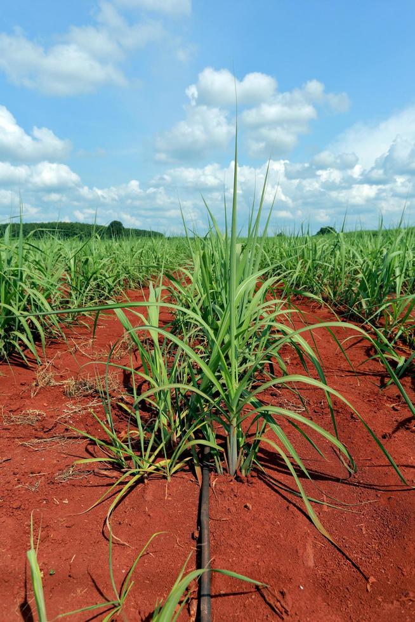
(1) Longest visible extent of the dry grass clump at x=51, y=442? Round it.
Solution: ~0.2 m
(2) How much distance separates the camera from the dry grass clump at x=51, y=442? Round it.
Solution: ~1.4 m
